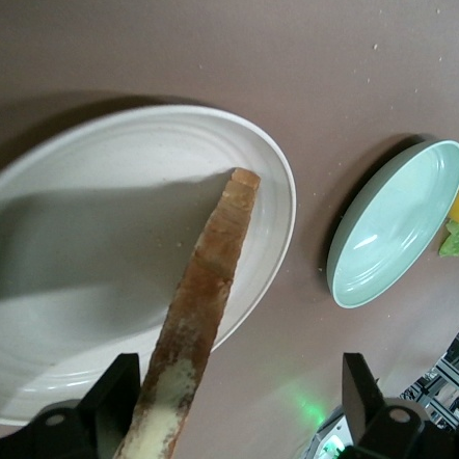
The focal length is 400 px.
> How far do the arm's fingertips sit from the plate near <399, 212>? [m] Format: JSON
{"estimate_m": 0.322}
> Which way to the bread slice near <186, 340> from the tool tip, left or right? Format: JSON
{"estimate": "left"}
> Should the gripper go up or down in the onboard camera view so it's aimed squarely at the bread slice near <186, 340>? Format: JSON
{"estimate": "up"}
